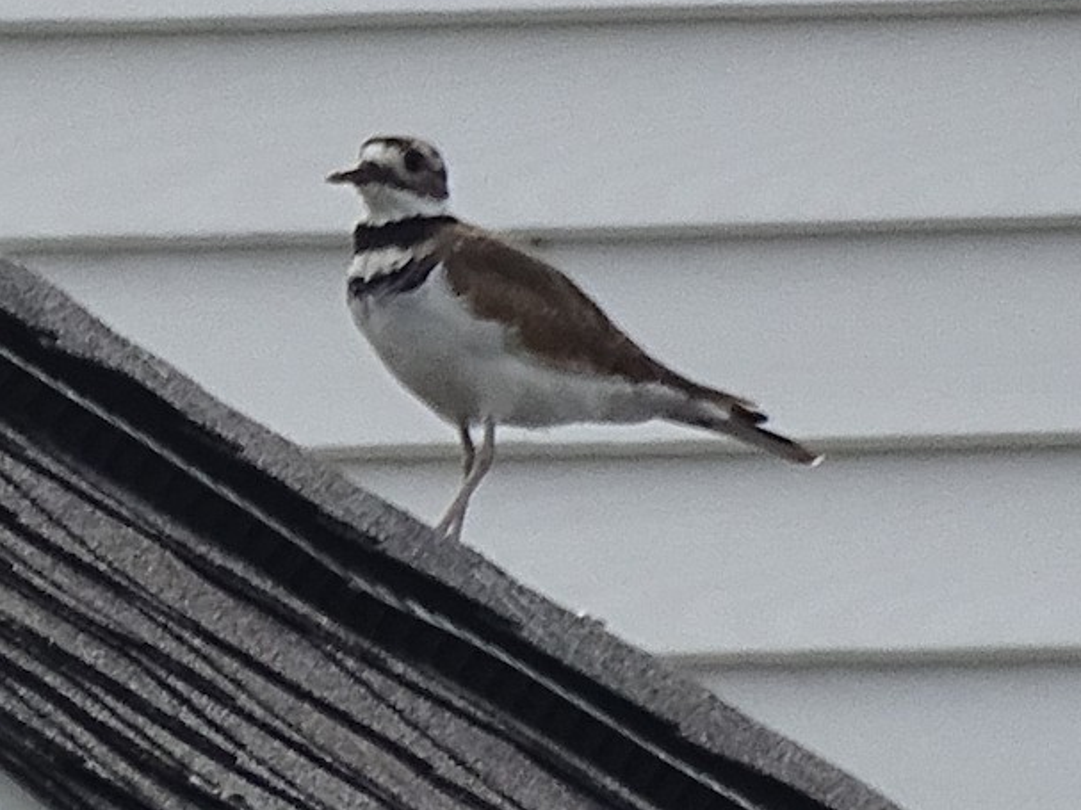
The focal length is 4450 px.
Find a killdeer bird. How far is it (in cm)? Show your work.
Position in the image: (503, 326)
Endpoints: (328, 177), (816, 463)
Span in pixels = √((816 - 328)² + (463 - 177)²) = 566 px
Real span ≈ 23.0 cm
Depth = focal length · real span / span in pixels = 4450 · 23.0 / 566 = 180.8 cm
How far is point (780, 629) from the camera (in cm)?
195.2
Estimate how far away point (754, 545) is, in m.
1.962
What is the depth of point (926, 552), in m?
1.954
